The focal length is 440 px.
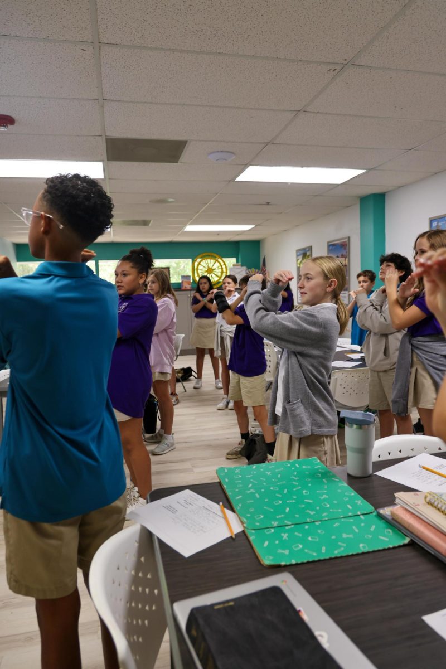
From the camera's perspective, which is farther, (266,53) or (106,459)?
(266,53)

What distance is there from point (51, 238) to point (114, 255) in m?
10.7

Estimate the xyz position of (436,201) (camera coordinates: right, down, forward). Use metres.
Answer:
(2.44, -1.52, 5.07)

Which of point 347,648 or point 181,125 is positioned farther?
point 181,125

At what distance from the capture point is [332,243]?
738 centimetres

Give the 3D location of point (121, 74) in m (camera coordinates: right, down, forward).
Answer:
(-0.59, -1.50, 2.57)

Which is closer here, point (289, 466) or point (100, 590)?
point (100, 590)

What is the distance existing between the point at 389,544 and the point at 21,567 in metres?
0.87

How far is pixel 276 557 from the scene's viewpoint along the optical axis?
0.86 metres

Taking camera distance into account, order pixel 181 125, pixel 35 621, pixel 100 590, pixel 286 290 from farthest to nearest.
1. pixel 286 290
2. pixel 181 125
3. pixel 35 621
4. pixel 100 590

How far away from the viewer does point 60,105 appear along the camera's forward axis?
9.71 feet

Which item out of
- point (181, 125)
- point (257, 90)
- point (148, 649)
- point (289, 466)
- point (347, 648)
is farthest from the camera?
point (181, 125)

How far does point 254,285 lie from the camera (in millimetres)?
2002

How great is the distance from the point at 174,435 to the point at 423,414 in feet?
7.64

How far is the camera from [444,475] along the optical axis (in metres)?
1.20

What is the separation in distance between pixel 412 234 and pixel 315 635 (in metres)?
5.60

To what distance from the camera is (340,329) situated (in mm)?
1915

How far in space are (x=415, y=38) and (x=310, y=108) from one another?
0.94m

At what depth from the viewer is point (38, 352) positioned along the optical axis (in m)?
1.05

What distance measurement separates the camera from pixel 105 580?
0.87 m

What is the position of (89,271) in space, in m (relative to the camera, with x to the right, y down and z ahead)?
(-0.37, -0.17, 1.21)

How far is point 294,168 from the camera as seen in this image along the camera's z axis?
4.75 m

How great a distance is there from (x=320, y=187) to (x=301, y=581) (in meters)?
5.39
